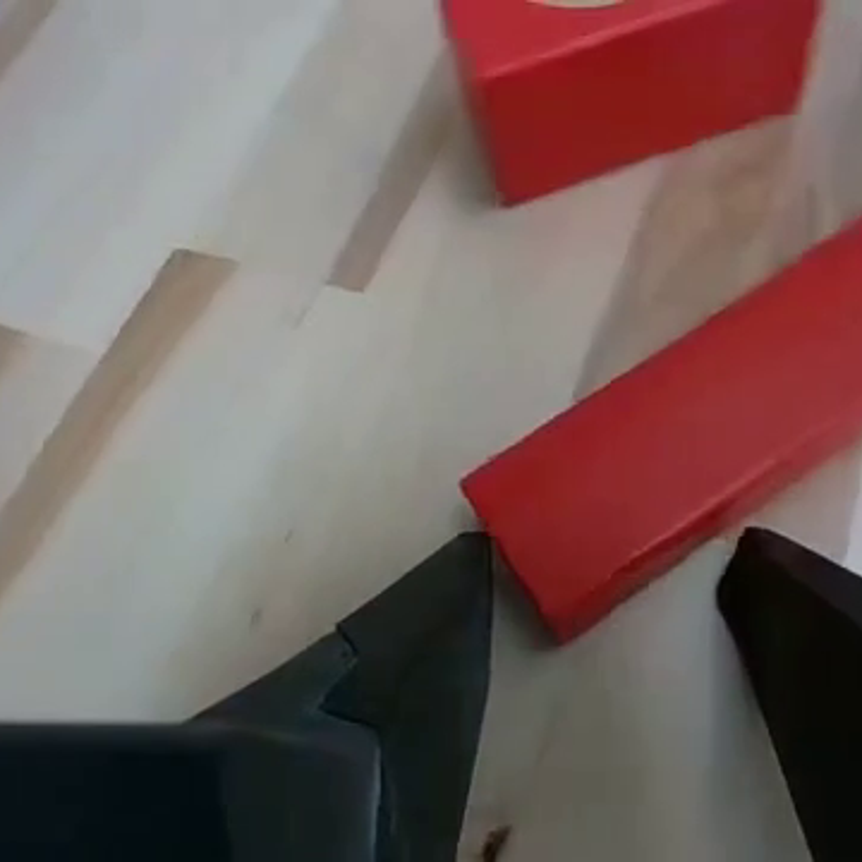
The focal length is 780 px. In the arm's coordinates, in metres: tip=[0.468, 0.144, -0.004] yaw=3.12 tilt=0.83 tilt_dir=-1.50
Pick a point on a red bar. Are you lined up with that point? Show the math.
Red bar: at (726, 417)
Spot straight below the gripper: (621, 568)
Error right in the image ≈ 0.015 m
Error up in the image ≈ 0.014 m
Image right, in the arm's axes = (cos(yaw), sin(yaw)) = (cos(3.12), sin(3.12)) = (-1.000, 0.022)
Image up, in the arm's axes = (-sin(yaw), cos(yaw)) = (-0.022, -1.000)
Move = error right × image right + error up × image up = 0.015 × (-1.000, 0.022) + 0.014 × (-0.022, -1.000) = (-0.015, -0.014) m
Target = tip + move = (0.468, 0.144) + (-0.015, -0.014) = (0.453, 0.130) m
Distance to move = √((-0.015)² + (-0.014)²) = 0.021 m
Lined up (within 0.02 m)? 0.021 ≥ 0.02, so no
